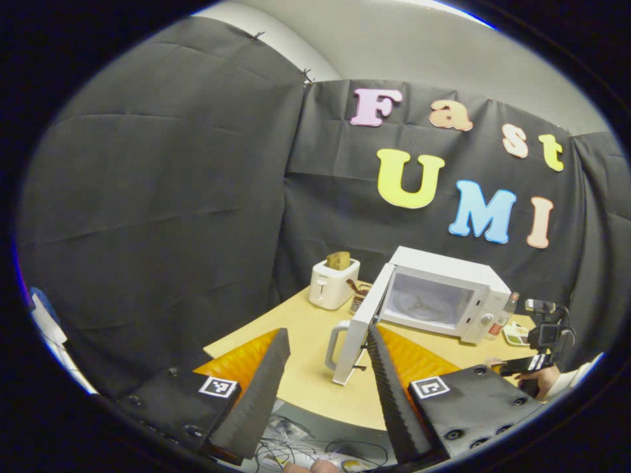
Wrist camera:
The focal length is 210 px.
Q1. Work out how much farther the spot at (439, 165) lies from the camera than the spot at (204, 134) does.
A1. My estimate is 22.3 centimetres.

Q2. Which one is closer to the lens, the spot at (363, 246) or the spot at (375, 297), in this image?
A2. The closer one is the spot at (375, 297).

Q3. Looking at this photo, what's the depth of the spot at (302, 115)?
A3. Approximately 111.0 centimetres.

Q4. Find the distance between the spot at (204, 134) and the spot at (302, 115).
A4. It comes to 68.2 centimetres.

Q5. How far would I have to move to get from the spot at (310, 267) to the spot at (155, 270) in a straight line?
A5. ~85.5 centimetres

Q6. For the spot at (310, 267) and the spot at (155, 270), which is farther from the camera?
A6. Looks like the spot at (310, 267).

